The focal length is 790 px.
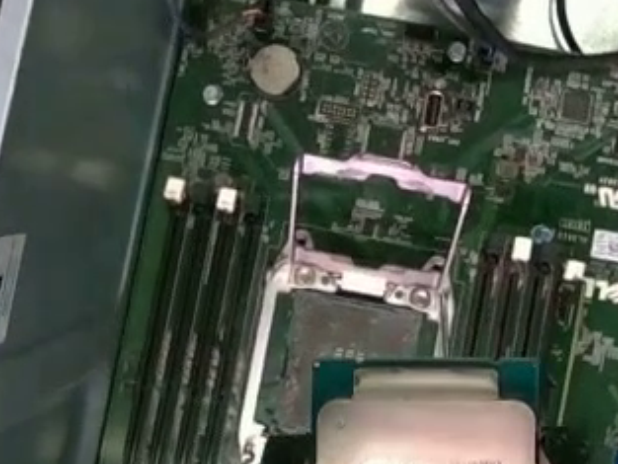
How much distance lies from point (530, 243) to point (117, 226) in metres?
0.155

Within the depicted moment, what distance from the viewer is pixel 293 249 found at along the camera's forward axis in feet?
1.035

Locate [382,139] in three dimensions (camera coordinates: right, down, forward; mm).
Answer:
(30, -38, 315)

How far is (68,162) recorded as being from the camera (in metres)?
0.241

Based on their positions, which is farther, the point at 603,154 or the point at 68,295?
the point at 603,154

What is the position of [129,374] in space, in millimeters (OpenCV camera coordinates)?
(-71, 56, 326)

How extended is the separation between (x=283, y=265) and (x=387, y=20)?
0.108 m

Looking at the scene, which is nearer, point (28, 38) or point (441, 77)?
point (28, 38)

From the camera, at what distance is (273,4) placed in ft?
1.036

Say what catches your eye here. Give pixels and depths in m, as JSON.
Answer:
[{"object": "cpu cover", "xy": [384, 170], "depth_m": 0.266}]

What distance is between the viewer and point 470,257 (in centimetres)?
31.3

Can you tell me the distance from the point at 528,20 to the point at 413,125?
6.9cm

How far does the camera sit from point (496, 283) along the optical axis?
1.013ft

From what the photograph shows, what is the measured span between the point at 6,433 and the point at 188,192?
0.354ft

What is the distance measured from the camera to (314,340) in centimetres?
31.7

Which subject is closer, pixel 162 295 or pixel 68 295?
pixel 68 295

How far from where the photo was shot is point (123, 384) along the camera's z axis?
327 mm

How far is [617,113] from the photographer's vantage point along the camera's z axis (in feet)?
1.005
